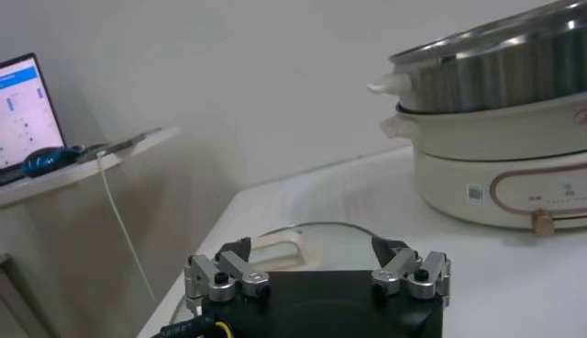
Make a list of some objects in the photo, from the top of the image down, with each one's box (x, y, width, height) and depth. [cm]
1. white electric cooker: [370, 0, 217, 234]; 29.2 cm
2. stainless steel steamer pot: [370, 0, 217, 114]; 25.9 cm
3. laptop: [0, 53, 65, 133]; 69.4 cm
4. beige plastic handle: [368, 73, 44, 23]; 37.7 cm
5. beige plastic handle: [380, 115, 40, 27]; 40.6 cm
6. blue computer mouse: [22, 146, 61, 31]; 46.4 cm
7. beige plastic handle: [251, 231, 68, 40]; 35.6 cm

